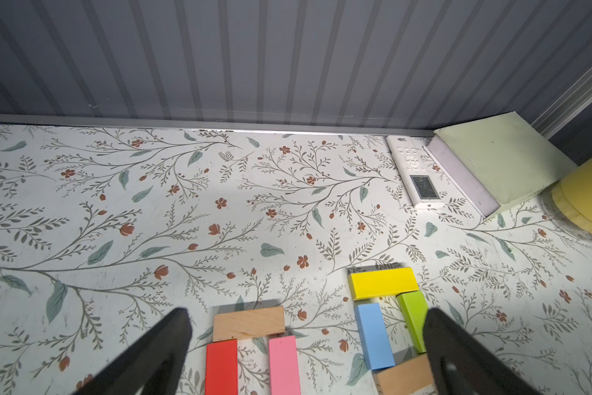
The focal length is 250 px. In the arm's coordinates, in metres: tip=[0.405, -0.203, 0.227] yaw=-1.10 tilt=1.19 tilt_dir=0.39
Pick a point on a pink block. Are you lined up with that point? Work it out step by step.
Pink block: pixel (285, 382)
Spot straight below the gripper: (265, 373)
Error right in the image ≈ 0.020 m
Error up in the image ≈ -0.008 m
Image right, in the arm's axes = (cos(yaw), sin(yaw)) = (cos(-1.10), sin(-1.10)) = (0.454, -0.891)
Image up, in the arm's axes = (-sin(yaw), cos(yaw)) = (0.891, 0.454)
Move = error right × image right + error up × image up = 0.020 × (0.454, -0.891) + (-0.008) × (0.891, 0.454) = (0.002, -0.021) m
Target = tip + move = (0.405, -0.203) + (0.002, -0.021) = (0.407, -0.224) m
Distance to move = √(0.002² + (-0.021)²) = 0.021 m
Lined up (within 0.02 m)? 0.021 ≥ 0.02, so no
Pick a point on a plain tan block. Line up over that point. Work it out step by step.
Plain tan block: pixel (246, 324)
Spot straight below the gripper: (265, 373)
Error right in the image ≈ -0.025 m
Error up in the image ≈ 0.039 m
Image right, in the arm's axes = (cos(yaw), sin(yaw)) = (cos(-1.10), sin(-1.10)) = (0.454, -0.891)
Image up, in the arm's axes = (-sin(yaw), cos(yaw)) = (0.891, 0.454)
Move = error right × image right + error up × image up = -0.025 × (0.454, -0.891) + 0.039 × (0.891, 0.454) = (0.023, 0.040) m
Target = tip + move = (0.405, -0.203) + (0.023, 0.040) = (0.428, -0.163) m
Distance to move = √(0.023² + 0.040²) = 0.046 m
Lined up before the move (within 0.02 m)? 0.046 ≥ 0.02, so no
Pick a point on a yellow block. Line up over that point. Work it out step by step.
Yellow block: pixel (389, 282)
Spot straight below the gripper: (265, 373)
Error right in the image ≈ 0.151 m
Error up in the image ≈ 0.090 m
Image right, in the arm's axes = (cos(yaw), sin(yaw)) = (cos(-1.10), sin(-1.10)) = (0.454, -0.891)
Image up, in the arm's axes = (-sin(yaw), cos(yaw)) = (0.891, 0.454)
Move = error right × image right + error up × image up = 0.151 × (0.454, -0.891) + 0.090 × (0.891, 0.454) = (0.149, -0.094) m
Target = tip + move = (0.405, -0.203) + (0.149, -0.094) = (0.554, -0.297) m
Distance to move = √(0.149² + (-0.094)²) = 0.176 m
Lined up before the move (within 0.02 m)? 0.176 ≥ 0.02, so no
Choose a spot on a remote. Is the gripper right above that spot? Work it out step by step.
Remote: pixel (406, 148)
Spot straight below the gripper: (265, 373)
Error right in the image ≈ 0.238 m
Error up in the image ≈ 0.333 m
Image right, in the arm's axes = (cos(yaw), sin(yaw)) = (cos(-1.10), sin(-1.10)) = (0.454, -0.891)
Image up, in the arm's axes = (-sin(yaw), cos(yaw)) = (0.891, 0.454)
Move = error right × image right + error up × image up = 0.238 × (0.454, -0.891) + 0.333 × (0.891, 0.454) = (0.405, -0.061) m
Target = tip + move = (0.405, -0.203) + (0.405, -0.061) = (0.810, -0.264) m
Distance to move = √(0.405² + (-0.061)²) = 0.410 m
Lined up (within 0.02 m)? 0.410 ≥ 0.02, so no
